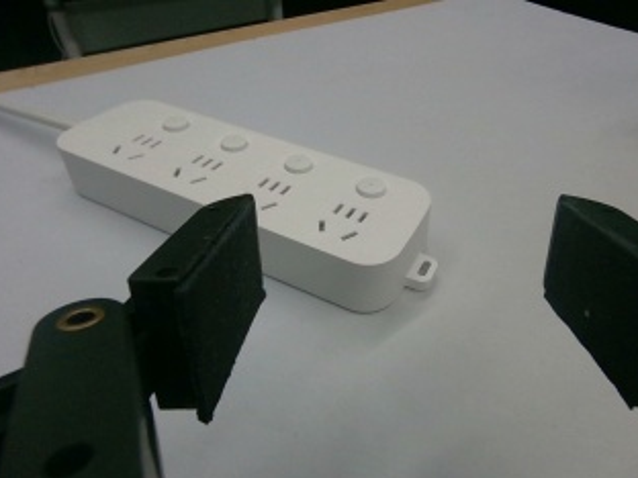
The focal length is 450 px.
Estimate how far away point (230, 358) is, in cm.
9.2
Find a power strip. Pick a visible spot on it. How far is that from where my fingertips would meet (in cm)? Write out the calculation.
Where the fingertips would meet: pixel (393, 226), depth ~ 10.8 cm
Power strip: pixel (158, 160), depth ~ 23.0 cm
Forward = object depth - fingertip depth = 23.0 - 10.8 = 12.2 cm
Right of the fingertips ~ -11.7 cm
Down from the fingertips ~ -4.0 cm
Total distance = sqrt(forward**2 + right**2 + down**2) = sqrt(12.2**2 + (-11.7)**2 + (-4.0)**2) = 17.4 cm
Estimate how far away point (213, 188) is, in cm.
21.5
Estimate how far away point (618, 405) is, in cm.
17.6
